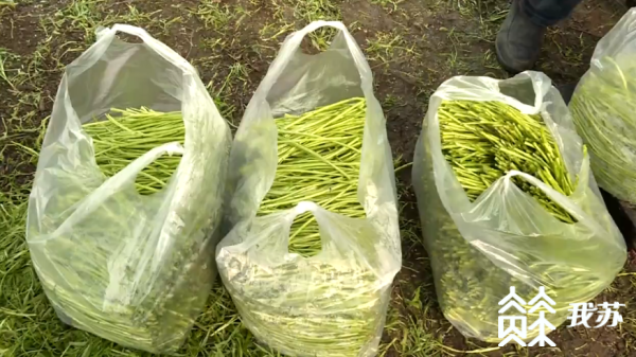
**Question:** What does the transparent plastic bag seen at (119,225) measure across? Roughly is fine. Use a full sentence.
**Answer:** The physical width of the transparent plastic bag seen at (119,225) comes out to 37 cm.

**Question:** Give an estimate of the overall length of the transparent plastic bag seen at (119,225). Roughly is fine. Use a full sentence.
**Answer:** End to end, the transparent plastic bag seen at (119,225) spans about 62 cm.

